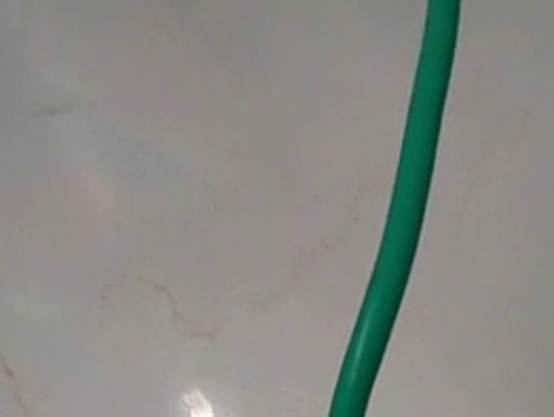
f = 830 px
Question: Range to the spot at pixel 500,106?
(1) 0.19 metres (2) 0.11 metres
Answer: (1) 0.19 metres

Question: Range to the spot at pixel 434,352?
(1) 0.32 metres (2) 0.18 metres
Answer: (2) 0.18 metres

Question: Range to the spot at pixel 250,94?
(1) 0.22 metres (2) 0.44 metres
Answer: (1) 0.22 metres

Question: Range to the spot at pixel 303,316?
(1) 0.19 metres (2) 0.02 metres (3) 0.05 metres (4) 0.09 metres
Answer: (1) 0.19 metres

